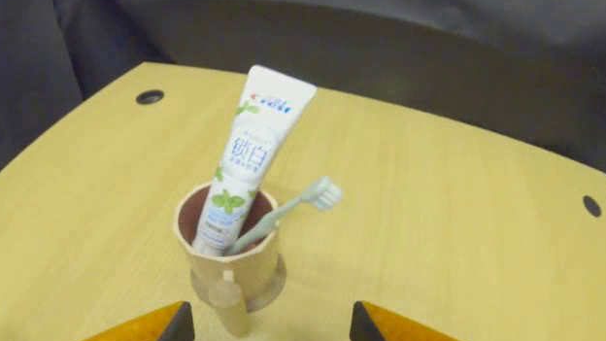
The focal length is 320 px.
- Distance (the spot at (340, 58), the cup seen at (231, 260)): 39.5 cm
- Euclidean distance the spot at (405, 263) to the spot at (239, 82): 44.9 cm
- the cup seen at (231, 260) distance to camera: 19.1 cm
